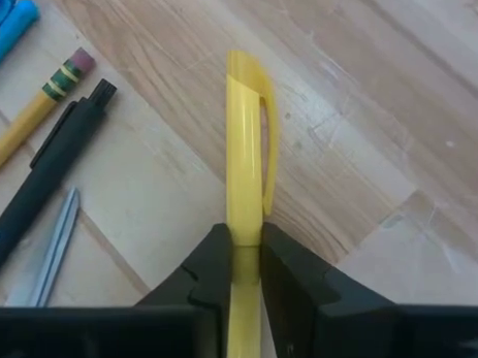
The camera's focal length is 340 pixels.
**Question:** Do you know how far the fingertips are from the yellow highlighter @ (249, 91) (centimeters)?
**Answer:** 4.6 cm

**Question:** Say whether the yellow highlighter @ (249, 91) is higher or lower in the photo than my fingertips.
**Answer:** higher

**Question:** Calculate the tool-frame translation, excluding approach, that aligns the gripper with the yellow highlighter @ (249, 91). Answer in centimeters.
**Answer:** 0.2 cm right / 4.5 cm up

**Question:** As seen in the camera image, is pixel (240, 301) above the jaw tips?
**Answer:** no

